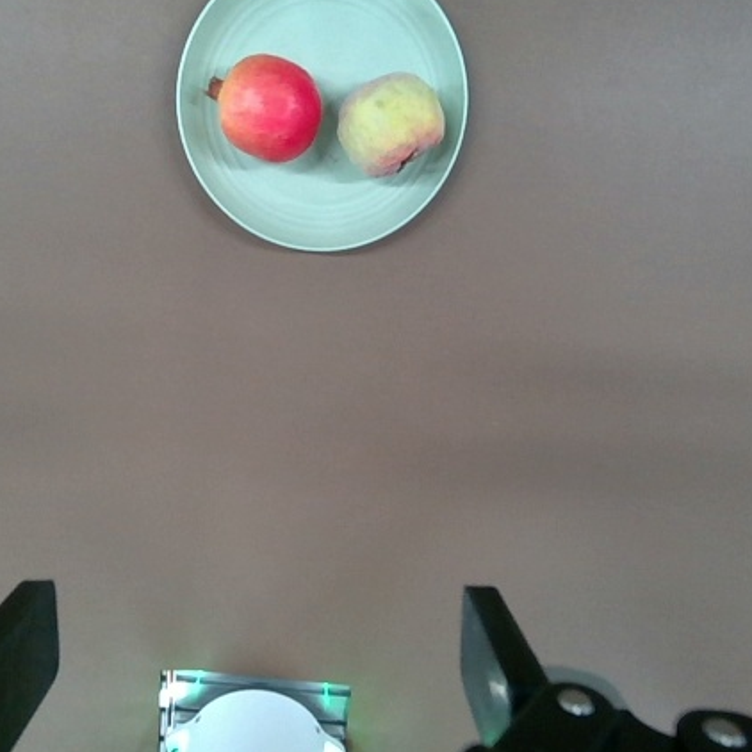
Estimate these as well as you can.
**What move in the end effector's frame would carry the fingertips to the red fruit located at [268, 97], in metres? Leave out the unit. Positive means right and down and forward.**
[-0.016, -0.200, 0.347]

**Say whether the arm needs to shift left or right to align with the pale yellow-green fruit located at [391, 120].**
right

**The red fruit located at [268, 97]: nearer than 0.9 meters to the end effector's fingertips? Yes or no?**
Yes.

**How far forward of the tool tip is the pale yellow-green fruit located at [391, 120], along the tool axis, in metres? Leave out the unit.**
0.349

